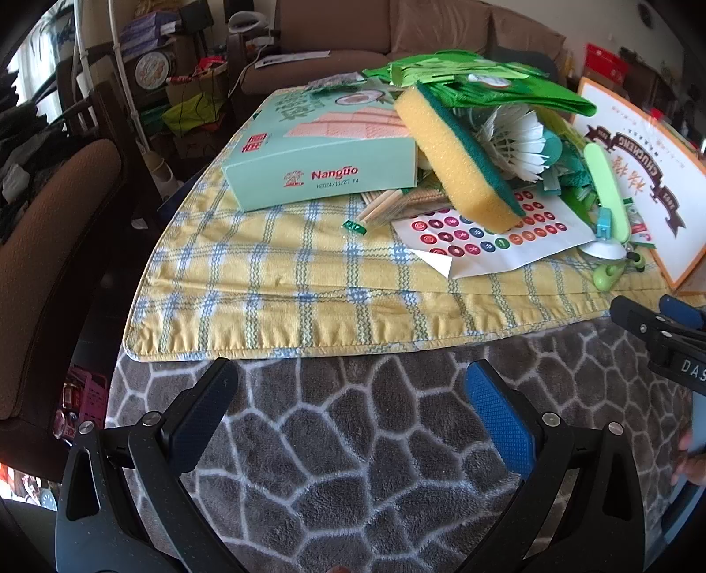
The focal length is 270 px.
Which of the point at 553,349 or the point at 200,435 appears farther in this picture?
the point at 553,349

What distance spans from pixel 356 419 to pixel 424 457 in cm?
3.6

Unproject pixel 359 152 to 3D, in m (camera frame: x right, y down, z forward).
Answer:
(0.006, -0.087, 0.165)

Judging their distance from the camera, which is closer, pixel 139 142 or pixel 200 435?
pixel 200 435

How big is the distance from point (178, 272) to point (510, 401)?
0.197m

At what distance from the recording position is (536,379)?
0.389ft

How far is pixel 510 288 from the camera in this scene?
0.500 ft

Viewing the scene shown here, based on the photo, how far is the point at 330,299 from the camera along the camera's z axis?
149 mm

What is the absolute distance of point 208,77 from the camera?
0.801 m

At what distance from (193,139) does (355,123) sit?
1252mm

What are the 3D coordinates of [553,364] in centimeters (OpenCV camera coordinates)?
(11.9, 4.7, 12.3)

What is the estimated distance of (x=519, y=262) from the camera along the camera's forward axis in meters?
0.155

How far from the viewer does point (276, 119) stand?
0.201 meters

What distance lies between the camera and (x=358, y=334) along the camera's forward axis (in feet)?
0.445

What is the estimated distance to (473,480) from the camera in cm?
9.2

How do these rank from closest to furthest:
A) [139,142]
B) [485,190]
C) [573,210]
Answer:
1. [485,190]
2. [573,210]
3. [139,142]

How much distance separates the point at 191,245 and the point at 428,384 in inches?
7.06

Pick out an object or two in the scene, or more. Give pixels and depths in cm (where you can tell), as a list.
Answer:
- yellow-green sponge (459, 162): 12.5 cm
- mint Nanguo box (326, 149): 16.1 cm
- sofa (397, 31)
- grey stone-pattern blanket (353, 462): 10.1 cm
- yellow checked cloth (287, 282): 15.5 cm
- white shuttlecock (521, 141): 16.5 cm
